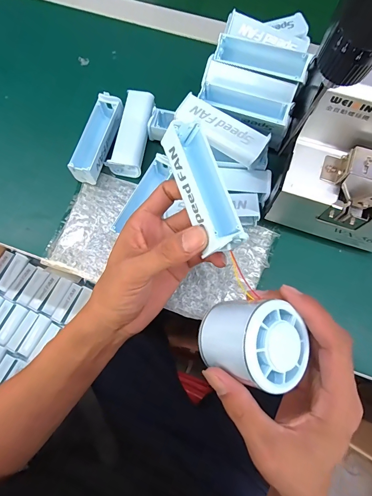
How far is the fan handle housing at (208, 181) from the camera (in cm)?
23.4
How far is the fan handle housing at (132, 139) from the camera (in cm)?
36.7
